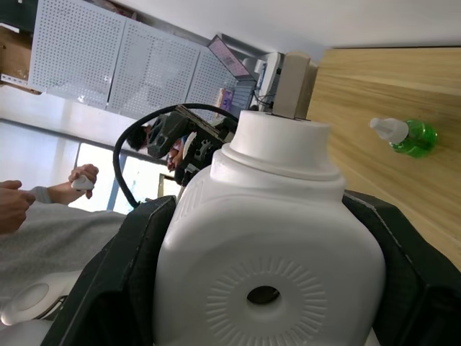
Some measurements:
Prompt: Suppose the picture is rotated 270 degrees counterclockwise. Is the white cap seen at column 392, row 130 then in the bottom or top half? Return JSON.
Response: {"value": "bottom"}

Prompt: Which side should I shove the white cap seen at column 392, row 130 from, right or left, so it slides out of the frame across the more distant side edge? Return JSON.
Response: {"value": "right"}

